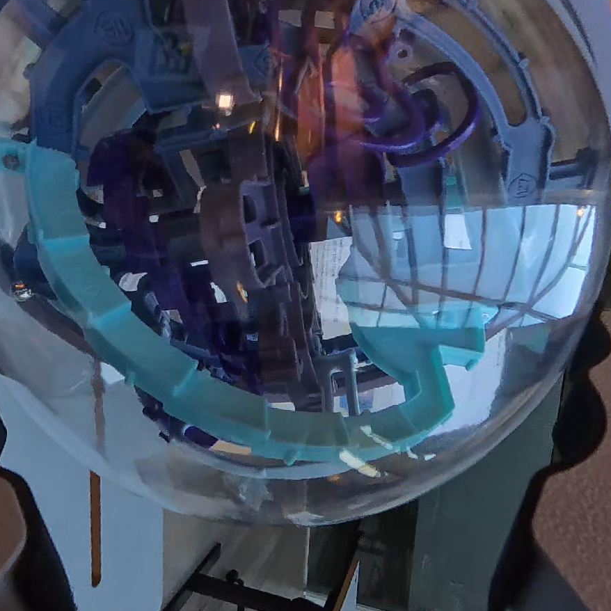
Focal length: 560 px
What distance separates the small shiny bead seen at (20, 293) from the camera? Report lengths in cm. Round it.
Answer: 11 cm
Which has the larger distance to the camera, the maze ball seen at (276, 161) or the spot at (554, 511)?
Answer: The maze ball seen at (276, 161)
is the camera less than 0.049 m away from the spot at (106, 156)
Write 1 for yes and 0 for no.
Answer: 0
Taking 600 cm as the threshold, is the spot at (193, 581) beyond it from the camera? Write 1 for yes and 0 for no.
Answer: 0
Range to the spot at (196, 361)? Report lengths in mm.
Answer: 107 mm
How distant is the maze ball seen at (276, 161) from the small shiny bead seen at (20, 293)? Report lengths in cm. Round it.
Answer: 6 cm
